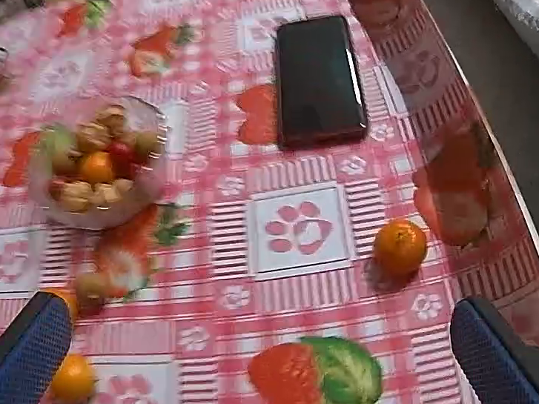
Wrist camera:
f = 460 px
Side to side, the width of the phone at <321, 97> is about 7.4cm.
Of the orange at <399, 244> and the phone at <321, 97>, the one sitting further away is the phone.
